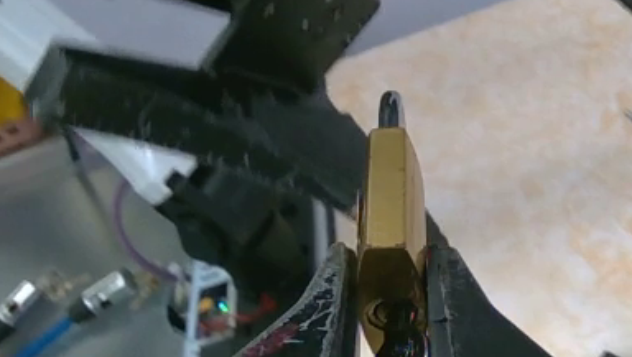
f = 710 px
range to the point at <603, 351>:
17.7 inches.
closer one (the point at <211, 124>, the point at <464, 288>):
The point at <464, 288>.
the point at <306, 328> depth (from camera):
3.9 inches.
depth at the point at <280, 157>:
8.0 inches.
